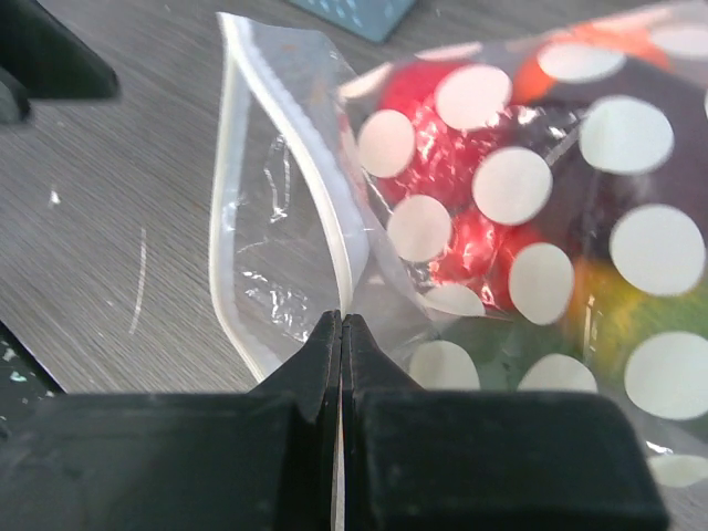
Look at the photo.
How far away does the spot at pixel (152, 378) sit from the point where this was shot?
0.294 metres.
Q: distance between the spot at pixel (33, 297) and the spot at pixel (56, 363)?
0.060 metres.
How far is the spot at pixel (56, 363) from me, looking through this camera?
0.316 metres.
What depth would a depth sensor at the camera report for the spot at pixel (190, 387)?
0.286 metres.
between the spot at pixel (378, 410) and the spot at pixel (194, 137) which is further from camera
The spot at pixel (194, 137).
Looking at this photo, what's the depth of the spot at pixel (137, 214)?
0.329 metres.
